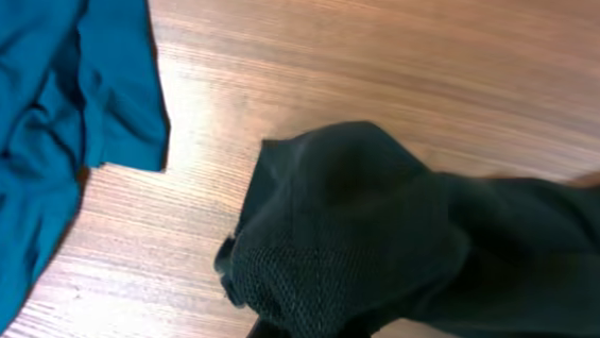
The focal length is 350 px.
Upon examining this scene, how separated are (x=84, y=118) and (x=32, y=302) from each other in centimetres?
16.4

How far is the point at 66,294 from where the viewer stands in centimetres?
30.1

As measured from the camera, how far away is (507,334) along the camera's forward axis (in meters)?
0.275

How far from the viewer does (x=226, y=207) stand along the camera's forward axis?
299 millimetres

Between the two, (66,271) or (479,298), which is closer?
(479,298)

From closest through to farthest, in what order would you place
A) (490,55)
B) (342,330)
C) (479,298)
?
(342,330)
(479,298)
(490,55)

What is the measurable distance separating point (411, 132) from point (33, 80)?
30.7cm

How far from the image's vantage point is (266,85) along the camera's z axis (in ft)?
0.976

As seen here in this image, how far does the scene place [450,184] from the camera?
0.281 meters

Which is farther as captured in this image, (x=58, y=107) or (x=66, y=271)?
(x=66, y=271)

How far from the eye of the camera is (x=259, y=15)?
11.67 inches

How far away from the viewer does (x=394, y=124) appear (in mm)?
297

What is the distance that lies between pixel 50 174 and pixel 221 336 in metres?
0.195

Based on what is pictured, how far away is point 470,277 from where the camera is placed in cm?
26.9

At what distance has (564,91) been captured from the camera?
29.6 cm

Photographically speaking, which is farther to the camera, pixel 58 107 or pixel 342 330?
pixel 58 107

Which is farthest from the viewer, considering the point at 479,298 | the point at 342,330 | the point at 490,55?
the point at 490,55

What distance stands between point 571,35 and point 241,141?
1.011ft

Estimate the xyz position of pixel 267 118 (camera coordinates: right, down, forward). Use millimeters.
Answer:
(-28, -43, 298)

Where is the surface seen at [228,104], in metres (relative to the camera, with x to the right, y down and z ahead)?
(-0.061, -0.055, 0.298)

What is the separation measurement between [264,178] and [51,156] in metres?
0.172

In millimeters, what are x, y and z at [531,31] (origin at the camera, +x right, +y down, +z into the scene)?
(206, -122, 295)

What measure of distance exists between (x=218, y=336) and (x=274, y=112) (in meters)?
0.200
